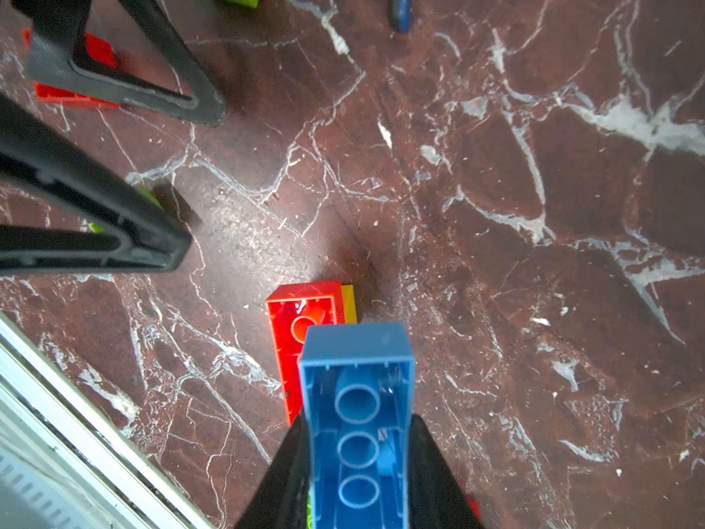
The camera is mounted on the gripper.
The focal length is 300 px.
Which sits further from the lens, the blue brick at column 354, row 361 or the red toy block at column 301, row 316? The red toy block
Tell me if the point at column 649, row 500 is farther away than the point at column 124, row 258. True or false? True
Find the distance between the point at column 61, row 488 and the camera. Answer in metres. 0.27 m
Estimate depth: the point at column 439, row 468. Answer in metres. 0.07 m
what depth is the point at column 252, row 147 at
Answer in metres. 0.18 m
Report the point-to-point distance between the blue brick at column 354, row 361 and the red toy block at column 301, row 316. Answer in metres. 0.06 m
